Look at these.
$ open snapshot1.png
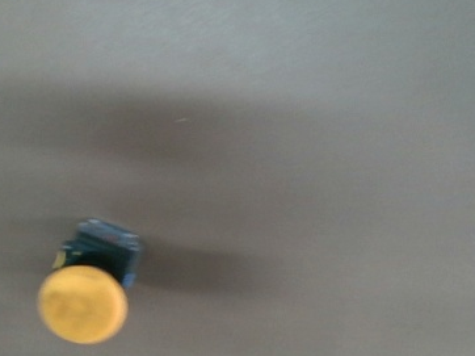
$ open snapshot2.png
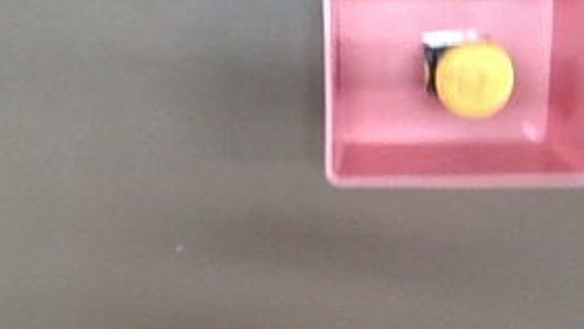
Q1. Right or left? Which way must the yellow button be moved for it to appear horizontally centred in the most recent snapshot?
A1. left

